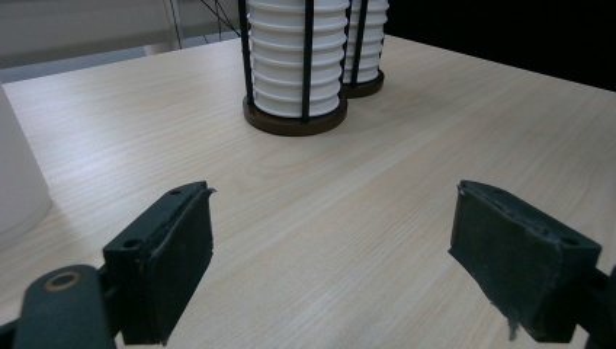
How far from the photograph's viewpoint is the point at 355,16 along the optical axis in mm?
311

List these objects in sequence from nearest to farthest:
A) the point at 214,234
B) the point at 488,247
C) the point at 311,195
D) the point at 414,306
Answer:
the point at 488,247
the point at 414,306
the point at 214,234
the point at 311,195

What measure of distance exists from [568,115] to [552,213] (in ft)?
0.643

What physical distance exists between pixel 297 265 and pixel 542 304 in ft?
0.419

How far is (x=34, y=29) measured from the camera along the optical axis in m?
1.240

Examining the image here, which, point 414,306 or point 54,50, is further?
point 54,50

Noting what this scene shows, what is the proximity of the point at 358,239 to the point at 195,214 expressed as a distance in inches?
5.14

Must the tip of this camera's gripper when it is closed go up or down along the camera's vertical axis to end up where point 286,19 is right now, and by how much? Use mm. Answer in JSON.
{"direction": "up", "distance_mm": 125}

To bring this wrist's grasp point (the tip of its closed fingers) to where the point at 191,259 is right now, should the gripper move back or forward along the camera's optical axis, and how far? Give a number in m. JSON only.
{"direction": "back", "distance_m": 0.032}

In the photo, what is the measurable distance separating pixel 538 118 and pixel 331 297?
320mm

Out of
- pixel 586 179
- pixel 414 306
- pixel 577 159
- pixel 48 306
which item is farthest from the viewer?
pixel 577 159

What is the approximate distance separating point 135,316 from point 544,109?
43.5cm

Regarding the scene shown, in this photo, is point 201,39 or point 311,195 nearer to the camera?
point 311,195

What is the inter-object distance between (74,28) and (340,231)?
1638mm

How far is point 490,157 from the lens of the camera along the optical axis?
0.900 feet

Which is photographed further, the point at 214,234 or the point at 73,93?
the point at 73,93

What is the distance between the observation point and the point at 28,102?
0.331 m

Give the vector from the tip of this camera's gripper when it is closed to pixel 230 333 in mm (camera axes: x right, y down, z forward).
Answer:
(-46, 67, 33)

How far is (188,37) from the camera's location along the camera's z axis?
5.339ft

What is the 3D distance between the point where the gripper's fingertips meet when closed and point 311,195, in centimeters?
11.4

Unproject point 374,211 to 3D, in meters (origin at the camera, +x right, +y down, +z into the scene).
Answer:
(0.045, 0.025, 0.217)

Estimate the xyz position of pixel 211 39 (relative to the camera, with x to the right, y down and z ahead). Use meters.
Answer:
(-0.523, -0.730, 1.699)

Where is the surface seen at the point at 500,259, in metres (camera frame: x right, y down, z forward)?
(0.048, 0.021, 0.079)

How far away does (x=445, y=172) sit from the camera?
25.5cm

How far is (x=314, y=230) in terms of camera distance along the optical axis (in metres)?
0.201

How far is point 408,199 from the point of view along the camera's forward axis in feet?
0.744

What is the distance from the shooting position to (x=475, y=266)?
3.48 inches
